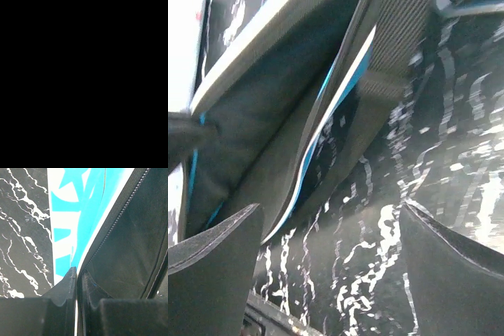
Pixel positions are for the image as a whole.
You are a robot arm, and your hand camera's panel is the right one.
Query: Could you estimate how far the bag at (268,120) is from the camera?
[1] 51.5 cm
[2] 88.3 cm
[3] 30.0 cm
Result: [3]
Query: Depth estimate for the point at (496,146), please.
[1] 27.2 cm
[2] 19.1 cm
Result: [1]
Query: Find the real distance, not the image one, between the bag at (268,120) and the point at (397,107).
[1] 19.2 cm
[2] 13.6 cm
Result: [2]
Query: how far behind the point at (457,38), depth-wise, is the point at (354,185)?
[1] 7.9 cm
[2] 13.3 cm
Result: [1]
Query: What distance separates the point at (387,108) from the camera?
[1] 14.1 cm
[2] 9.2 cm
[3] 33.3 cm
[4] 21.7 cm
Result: [3]
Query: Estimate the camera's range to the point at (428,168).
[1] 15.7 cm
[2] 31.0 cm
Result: [2]
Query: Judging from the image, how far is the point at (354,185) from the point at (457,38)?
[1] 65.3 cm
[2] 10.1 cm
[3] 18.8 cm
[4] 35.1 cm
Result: [3]
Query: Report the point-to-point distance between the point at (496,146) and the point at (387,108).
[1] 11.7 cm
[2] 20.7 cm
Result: [1]
